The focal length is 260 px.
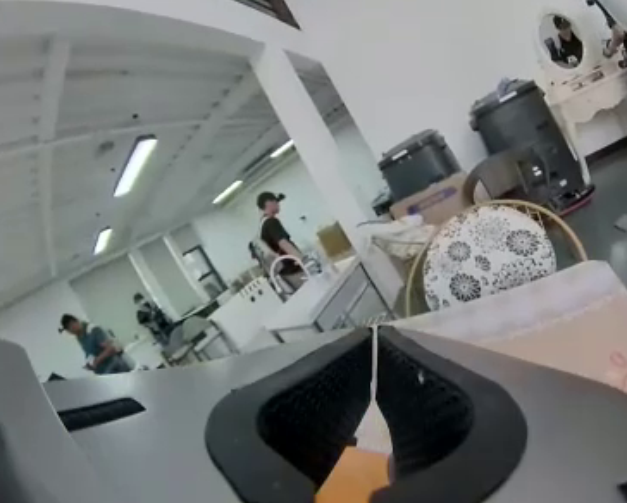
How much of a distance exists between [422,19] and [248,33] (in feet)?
5.452

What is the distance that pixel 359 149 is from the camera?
13.758 ft

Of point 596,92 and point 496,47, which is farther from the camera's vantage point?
point 496,47

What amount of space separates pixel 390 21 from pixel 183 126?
8.573 ft

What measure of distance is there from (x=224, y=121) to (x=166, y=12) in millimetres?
2021

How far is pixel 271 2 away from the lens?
2382 mm

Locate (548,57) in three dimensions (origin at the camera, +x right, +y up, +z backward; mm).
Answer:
(2082, 1713, -1326)

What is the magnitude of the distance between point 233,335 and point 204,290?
2034mm

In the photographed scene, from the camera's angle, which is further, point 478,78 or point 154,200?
point 154,200

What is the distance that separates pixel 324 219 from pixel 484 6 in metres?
4.071

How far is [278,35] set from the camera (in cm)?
190.0

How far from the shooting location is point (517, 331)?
360 millimetres

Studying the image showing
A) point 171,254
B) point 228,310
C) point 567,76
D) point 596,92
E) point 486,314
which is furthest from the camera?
point 171,254

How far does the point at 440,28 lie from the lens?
170.2 centimetres

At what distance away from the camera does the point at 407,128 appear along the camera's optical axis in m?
2.313

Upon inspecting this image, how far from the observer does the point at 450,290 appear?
72.9cm

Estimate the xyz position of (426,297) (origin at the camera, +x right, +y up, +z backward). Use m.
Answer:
(0.355, -0.156, -0.790)

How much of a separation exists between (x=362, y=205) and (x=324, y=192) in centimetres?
32.5

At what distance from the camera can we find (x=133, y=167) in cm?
242.0

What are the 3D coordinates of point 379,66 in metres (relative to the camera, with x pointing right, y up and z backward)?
(0.612, 1.872, -2.159)

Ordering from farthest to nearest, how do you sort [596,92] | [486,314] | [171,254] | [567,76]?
[171,254] → [567,76] → [596,92] → [486,314]

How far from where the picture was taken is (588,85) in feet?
3.790
